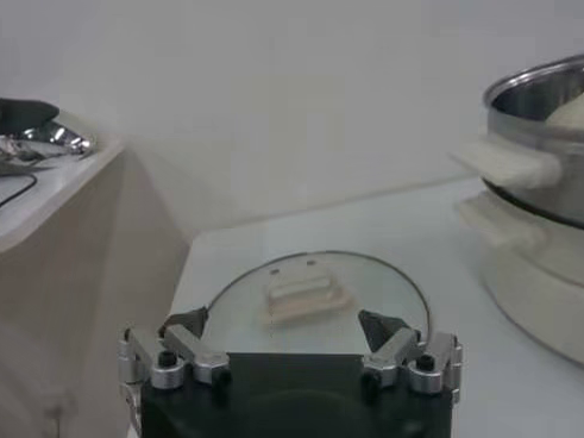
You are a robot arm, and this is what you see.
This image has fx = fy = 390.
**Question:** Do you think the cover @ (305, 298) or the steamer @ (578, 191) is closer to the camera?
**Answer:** the steamer

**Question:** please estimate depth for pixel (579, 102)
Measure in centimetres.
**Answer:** approx. 40.2 cm

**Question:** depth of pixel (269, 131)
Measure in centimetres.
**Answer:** approx. 67.4 cm

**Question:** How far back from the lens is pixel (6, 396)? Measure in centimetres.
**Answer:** approx. 94.1 cm

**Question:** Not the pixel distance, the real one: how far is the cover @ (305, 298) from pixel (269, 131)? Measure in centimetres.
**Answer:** approx. 32.9 cm

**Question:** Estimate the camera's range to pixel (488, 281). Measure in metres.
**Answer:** approx. 0.460 m

